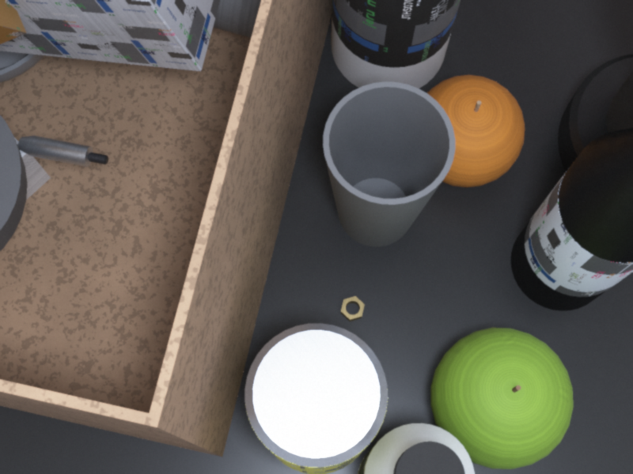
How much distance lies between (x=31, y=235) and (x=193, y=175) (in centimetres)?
10.6

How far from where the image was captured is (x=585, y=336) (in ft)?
1.781

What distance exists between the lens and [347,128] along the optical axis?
19.25 inches

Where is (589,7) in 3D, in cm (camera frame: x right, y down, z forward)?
(18.2, -15.4, 60.5)

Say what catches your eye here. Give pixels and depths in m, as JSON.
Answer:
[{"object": "nut", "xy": [352, 301], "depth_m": 0.544}, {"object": "cup", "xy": [385, 158], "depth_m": 0.540}]

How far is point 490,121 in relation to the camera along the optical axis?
51.6cm

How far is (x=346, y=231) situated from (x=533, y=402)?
157 millimetres

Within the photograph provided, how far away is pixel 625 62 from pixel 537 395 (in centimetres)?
22.3

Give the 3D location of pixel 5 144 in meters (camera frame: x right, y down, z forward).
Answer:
(-0.170, -0.051, 0.496)

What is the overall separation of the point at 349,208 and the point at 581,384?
0.179 meters

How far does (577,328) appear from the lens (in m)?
0.544

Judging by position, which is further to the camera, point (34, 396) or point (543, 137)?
point (543, 137)

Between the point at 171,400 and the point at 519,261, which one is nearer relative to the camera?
the point at 171,400

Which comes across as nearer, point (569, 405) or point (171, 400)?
point (171, 400)

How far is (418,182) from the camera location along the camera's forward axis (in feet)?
1.741

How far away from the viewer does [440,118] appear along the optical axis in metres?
0.463

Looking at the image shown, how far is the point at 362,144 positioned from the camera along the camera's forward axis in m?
0.520

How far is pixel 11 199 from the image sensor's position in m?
0.488
